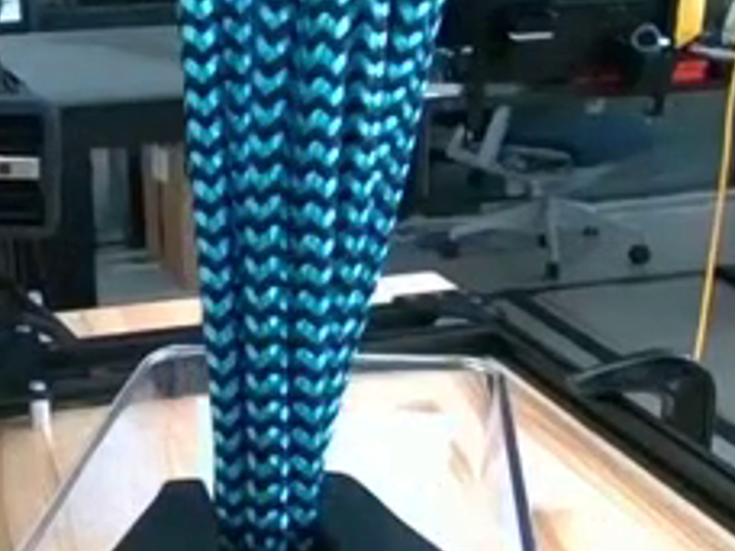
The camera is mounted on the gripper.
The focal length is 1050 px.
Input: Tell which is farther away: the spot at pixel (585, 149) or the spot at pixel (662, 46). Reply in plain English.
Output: Of the two, the spot at pixel (585, 149) and the spot at pixel (662, 46), the farther is the spot at pixel (585, 149).
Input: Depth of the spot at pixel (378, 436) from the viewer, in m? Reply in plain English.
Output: The camera sees the spot at pixel (378, 436) at a depth of 0.61 metres.
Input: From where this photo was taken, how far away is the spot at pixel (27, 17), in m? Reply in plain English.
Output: The camera sees the spot at pixel (27, 17) at a depth of 2.75 metres.
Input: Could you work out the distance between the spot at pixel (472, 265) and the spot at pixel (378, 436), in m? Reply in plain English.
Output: The actual distance between the spot at pixel (472, 265) and the spot at pixel (378, 436) is close to 3.05 metres.
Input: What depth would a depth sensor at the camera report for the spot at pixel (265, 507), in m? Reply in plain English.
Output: The spot at pixel (265, 507) lies at roughly 0.09 metres from the camera.
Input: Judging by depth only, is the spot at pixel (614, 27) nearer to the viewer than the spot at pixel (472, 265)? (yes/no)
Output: Yes.
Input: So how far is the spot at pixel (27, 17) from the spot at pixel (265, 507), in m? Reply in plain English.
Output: Going straight from the spot at pixel (27, 17) to the spot at pixel (265, 507) covers 2.91 metres.
